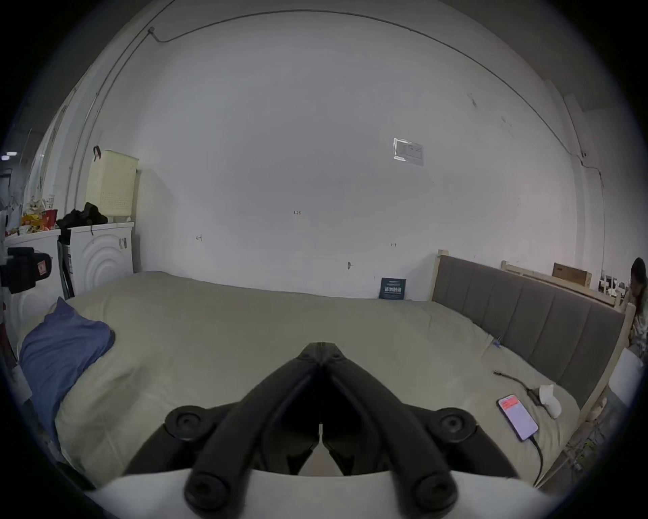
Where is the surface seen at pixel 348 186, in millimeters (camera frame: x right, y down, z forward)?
(147, -438, 1088)

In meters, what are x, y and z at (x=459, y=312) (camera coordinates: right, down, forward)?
(0.710, 0.277, 0.824)

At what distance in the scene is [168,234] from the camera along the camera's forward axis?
1068 millimetres

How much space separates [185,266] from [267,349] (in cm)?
100.3

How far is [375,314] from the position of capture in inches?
34.37

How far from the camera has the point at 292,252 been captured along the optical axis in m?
1.131

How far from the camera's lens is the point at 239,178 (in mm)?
1045

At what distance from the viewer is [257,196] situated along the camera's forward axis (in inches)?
42.09

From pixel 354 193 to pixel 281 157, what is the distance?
0.492m

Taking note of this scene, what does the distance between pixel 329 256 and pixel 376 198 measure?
458mm

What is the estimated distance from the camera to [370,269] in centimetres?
116.9

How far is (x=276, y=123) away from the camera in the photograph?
39.27 inches

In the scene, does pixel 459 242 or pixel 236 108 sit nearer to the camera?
pixel 236 108

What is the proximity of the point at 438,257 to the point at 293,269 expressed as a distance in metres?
0.944

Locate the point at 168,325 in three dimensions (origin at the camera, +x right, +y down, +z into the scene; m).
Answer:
(-0.555, 0.233, 0.509)

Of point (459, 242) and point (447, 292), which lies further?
point (459, 242)

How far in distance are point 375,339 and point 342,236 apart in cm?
65.2

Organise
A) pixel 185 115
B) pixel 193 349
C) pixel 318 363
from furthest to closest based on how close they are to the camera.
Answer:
pixel 185 115, pixel 193 349, pixel 318 363

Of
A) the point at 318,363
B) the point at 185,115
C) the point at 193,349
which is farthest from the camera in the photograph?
the point at 185,115

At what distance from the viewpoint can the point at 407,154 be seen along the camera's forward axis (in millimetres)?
1068

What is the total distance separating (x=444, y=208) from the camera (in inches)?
44.54

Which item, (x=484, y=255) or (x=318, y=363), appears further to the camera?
(x=484, y=255)

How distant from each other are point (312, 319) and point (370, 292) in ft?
1.769
